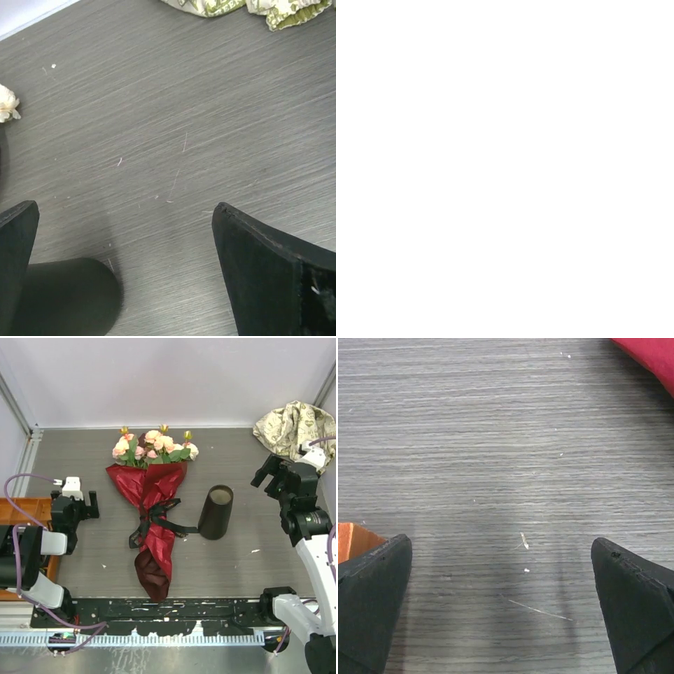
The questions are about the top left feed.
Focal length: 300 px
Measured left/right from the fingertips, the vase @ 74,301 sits 45mm to the left.
